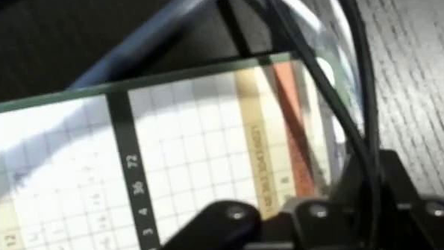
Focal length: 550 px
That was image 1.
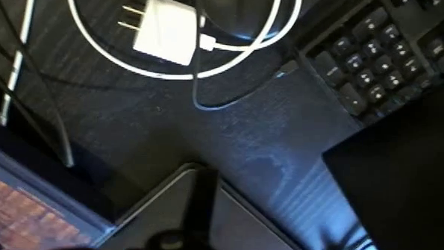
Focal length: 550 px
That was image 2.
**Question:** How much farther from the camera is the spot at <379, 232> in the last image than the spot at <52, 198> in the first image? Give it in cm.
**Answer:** 18.7 centimetres

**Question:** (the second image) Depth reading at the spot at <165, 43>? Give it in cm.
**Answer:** 42.6 centimetres

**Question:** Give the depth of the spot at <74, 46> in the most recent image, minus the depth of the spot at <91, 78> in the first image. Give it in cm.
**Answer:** 25.8 centimetres

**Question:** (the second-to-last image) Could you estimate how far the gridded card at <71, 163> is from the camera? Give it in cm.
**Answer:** 17.5 centimetres

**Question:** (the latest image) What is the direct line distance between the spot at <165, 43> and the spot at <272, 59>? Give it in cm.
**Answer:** 9.7 centimetres

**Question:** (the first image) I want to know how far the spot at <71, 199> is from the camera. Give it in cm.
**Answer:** 17.6 centimetres

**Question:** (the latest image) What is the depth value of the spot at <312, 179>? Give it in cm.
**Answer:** 54.6 centimetres

